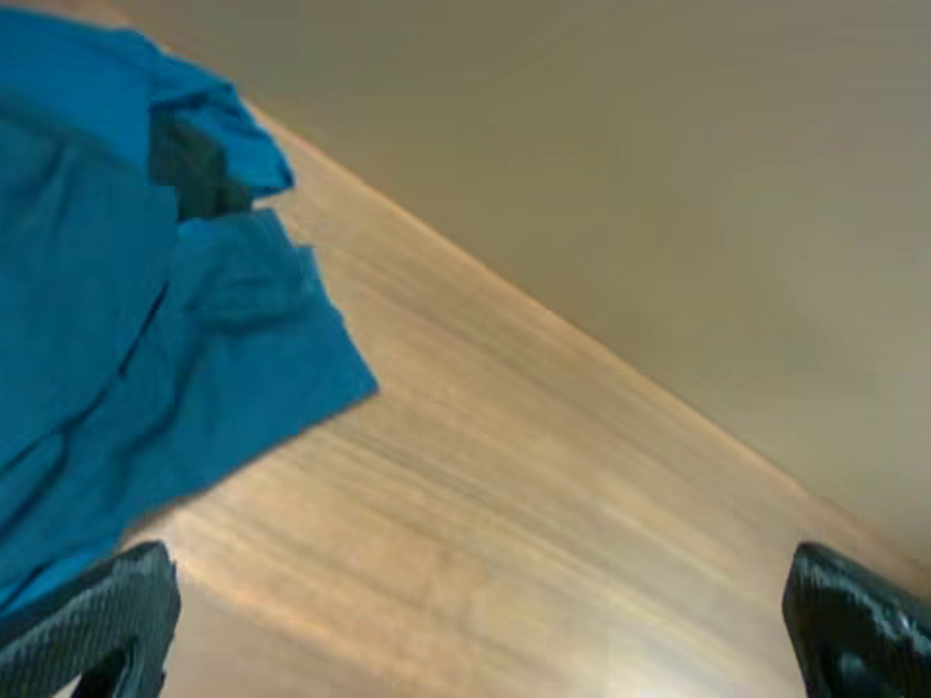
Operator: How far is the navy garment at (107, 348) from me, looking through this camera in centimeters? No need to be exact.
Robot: ~38 cm
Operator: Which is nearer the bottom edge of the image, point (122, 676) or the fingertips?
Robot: Point (122, 676)
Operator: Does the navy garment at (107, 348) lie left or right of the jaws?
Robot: Left
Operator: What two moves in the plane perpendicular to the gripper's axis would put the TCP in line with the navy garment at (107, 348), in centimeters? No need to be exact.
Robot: 23 cm left, 10 cm down
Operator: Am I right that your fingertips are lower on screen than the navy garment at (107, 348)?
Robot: Yes
